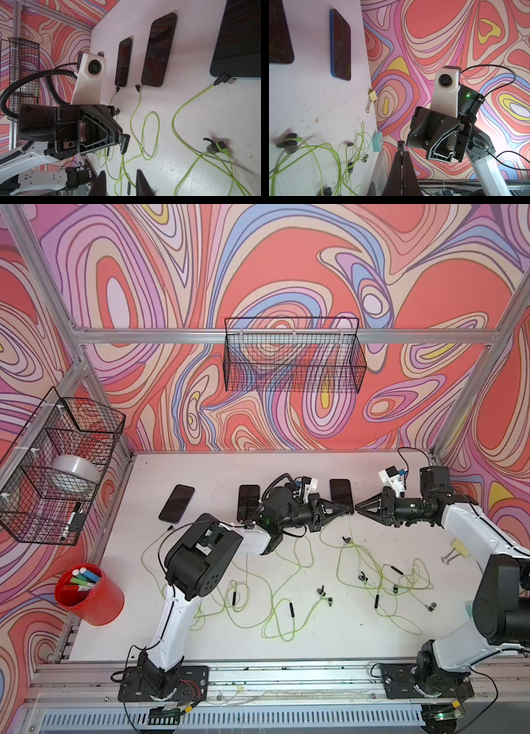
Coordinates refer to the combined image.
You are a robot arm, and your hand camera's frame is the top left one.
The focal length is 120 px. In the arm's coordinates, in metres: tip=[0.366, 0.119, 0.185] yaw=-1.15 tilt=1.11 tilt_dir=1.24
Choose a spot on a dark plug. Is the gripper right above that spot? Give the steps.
Dark plug: at (124, 143)
Spot straight below the gripper: (122, 176)
Offset right in the image ≈ -0.019 m
Offset up in the image ≈ 0.023 m
Image right, in the arm's axes = (cos(yaw), sin(yaw)) = (cos(-1.15), sin(-1.15)) = (0.408, -0.913)
Image up, in the arm's axes = (-sin(yaw), cos(yaw)) = (0.913, 0.408)
Move = offset right * image right + offset up * image up = -0.019 * (0.408, -0.913) + 0.023 * (0.913, 0.408) = (0.013, 0.027) m
Target = tip + move = (0.366, 0.119) + (0.013, 0.027) = (0.379, 0.146) m
Distance to move = sqrt(0.013^2 + 0.027^2) = 0.030 m
Lined up (within 0.02 m)? 0.030 >= 0.02, so no
